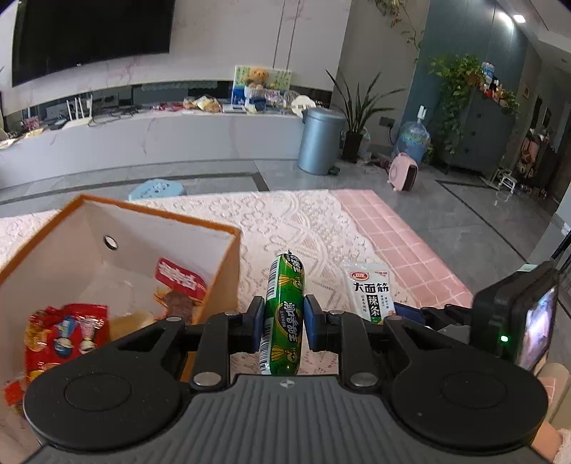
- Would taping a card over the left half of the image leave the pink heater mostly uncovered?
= yes
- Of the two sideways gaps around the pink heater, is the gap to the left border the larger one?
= yes
